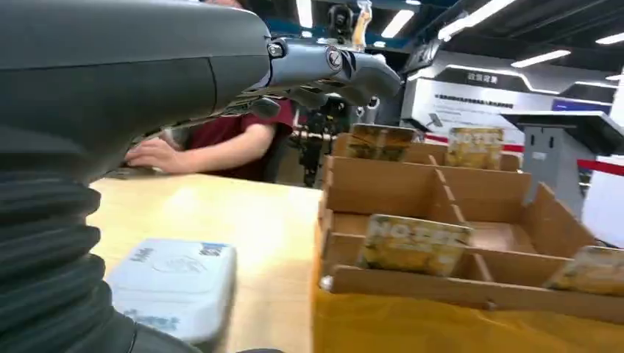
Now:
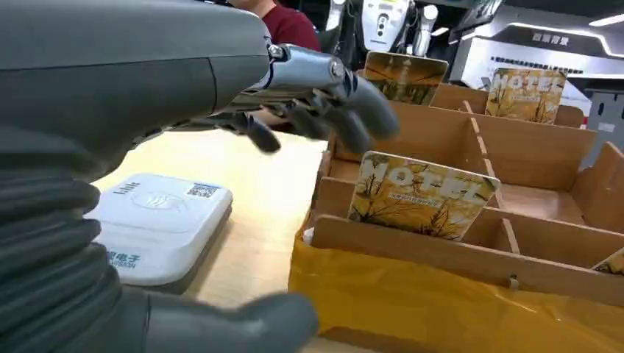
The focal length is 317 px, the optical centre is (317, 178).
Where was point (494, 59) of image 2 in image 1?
[438, 96]
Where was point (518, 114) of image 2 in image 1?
[471, 162]
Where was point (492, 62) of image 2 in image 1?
[437, 99]
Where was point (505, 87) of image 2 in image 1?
[459, 142]
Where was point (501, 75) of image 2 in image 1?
[455, 133]
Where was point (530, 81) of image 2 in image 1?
[478, 137]
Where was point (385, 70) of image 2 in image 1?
[365, 137]
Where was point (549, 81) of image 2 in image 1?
[491, 136]
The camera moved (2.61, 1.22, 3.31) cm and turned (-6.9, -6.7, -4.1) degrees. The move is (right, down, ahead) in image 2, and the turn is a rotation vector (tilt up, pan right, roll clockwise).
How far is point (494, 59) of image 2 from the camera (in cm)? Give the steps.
Same point in image 1: (438, 96)
Lens distortion: small
Without the rotation = (438, 96) rotated by (6.9, 6.7, 4.1) degrees = (496, 59)
Disparity in x = 496 - 494 = 2 px, too small to triangulate
Depth by eye ~ 382.4 cm
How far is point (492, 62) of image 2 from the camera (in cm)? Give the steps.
Same point in image 1: (437, 99)
Lens distortion: small
Without the rotation = (437, 99) rotated by (6.9, 6.7, 4.1) degrees = (495, 62)
Disparity in x = 495 - 492 = 3 px, too small to triangulate
Depth by eye ~ 383.3 cm
